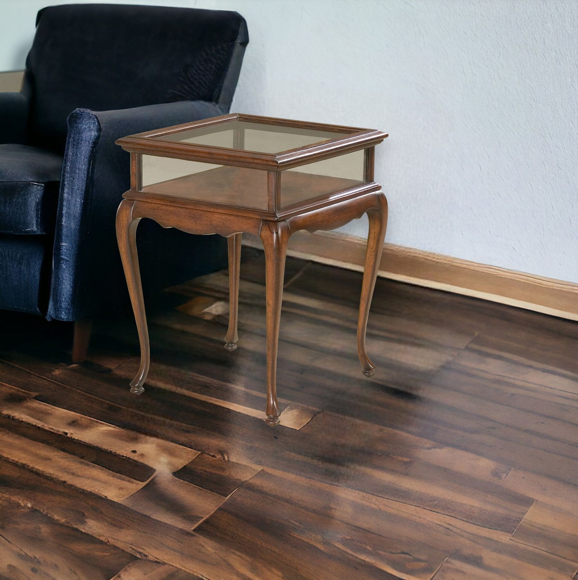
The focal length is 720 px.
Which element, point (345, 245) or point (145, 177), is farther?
point (345, 245)

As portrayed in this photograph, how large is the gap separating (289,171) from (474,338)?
0.80 metres

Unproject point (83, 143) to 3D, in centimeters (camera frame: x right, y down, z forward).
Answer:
(-43, -31, 152)

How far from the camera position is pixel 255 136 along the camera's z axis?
147 centimetres

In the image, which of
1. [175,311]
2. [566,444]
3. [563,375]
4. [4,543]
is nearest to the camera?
[4,543]

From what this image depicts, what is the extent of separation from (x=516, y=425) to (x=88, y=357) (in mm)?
987

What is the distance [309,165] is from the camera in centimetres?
138

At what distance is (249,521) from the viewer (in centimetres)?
117

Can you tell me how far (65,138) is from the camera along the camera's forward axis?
2.07 m

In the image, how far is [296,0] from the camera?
7.20 feet

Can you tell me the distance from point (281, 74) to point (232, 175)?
1029 mm

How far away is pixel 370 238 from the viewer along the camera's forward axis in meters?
1.56

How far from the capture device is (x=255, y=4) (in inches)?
89.0

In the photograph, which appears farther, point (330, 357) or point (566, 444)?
point (330, 357)

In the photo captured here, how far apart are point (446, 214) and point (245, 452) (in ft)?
3.52

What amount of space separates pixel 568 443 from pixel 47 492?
977 mm

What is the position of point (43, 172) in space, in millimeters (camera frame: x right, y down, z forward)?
(-548, -262, 1612)

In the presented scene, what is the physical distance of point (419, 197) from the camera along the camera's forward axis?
84.8 inches

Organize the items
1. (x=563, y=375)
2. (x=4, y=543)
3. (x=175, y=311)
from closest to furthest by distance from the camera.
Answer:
1. (x=4, y=543)
2. (x=563, y=375)
3. (x=175, y=311)

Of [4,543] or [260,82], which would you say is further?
[260,82]

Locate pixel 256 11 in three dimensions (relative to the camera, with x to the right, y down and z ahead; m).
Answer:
(-0.10, -0.87, 2.27)

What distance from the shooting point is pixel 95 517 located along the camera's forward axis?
3.85 feet

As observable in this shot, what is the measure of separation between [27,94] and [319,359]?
1.20 m
